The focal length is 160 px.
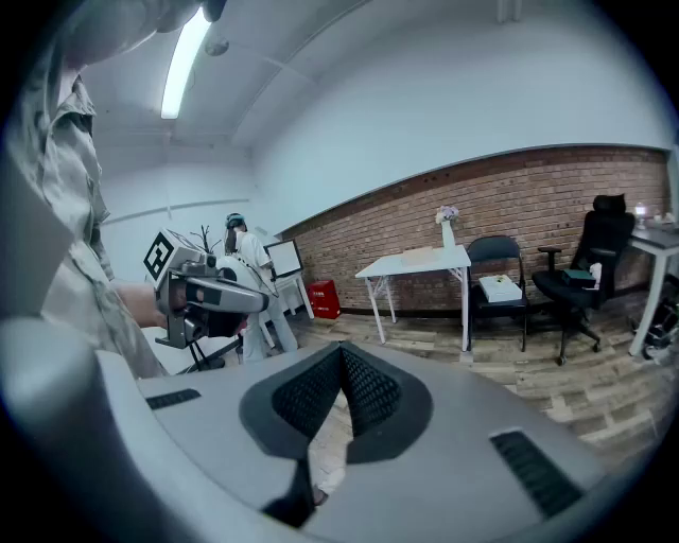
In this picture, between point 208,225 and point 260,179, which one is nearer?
point 208,225

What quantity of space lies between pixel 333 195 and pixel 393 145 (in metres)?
0.82

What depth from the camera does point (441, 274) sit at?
1470 mm

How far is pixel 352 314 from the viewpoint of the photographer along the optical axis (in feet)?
7.52

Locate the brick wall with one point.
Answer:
(530, 200)

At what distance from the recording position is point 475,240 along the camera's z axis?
1168mm

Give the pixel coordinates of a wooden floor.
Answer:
[552,388]

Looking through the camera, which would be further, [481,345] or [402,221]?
[402,221]

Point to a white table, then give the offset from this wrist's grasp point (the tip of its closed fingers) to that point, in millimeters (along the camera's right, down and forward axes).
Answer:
(448, 258), offset (756, -113, 907)

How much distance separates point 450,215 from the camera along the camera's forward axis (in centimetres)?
114.8

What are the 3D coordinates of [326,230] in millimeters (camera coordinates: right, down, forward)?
(-208, -491, 2150)

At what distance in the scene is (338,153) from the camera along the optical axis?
1.55 m

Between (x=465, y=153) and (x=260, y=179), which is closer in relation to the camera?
(x=465, y=153)

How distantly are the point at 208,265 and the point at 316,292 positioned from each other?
215.4 centimetres

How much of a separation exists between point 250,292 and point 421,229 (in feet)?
5.23

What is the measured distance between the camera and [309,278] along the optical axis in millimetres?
2648

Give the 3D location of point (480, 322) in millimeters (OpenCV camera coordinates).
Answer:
(1362, 553, 1251)

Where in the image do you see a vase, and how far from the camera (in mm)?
(448, 230), 1226 mm

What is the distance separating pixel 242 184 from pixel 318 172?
162.5 centimetres

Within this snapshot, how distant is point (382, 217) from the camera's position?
5.405 feet

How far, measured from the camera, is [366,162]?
1424 millimetres
